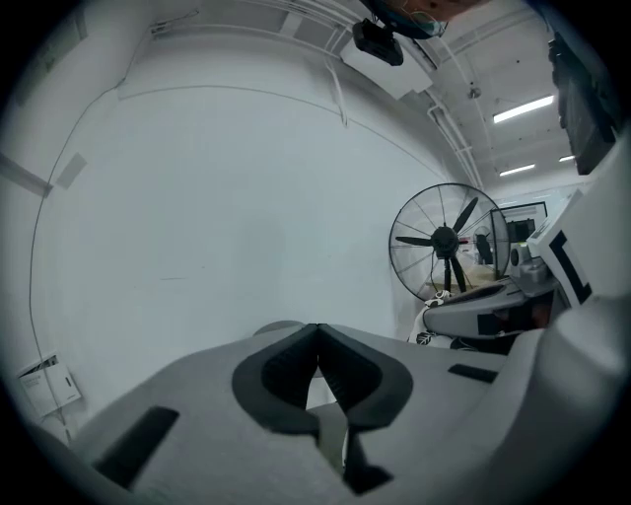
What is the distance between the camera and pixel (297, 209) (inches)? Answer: About 28.8 in
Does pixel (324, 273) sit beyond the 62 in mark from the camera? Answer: No
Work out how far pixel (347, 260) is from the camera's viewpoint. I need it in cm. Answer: About 85.5 cm
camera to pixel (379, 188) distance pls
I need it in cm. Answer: About 106.5 cm
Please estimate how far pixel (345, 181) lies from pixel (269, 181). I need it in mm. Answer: About 490 mm
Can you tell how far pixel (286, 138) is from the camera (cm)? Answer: About 73.1 cm
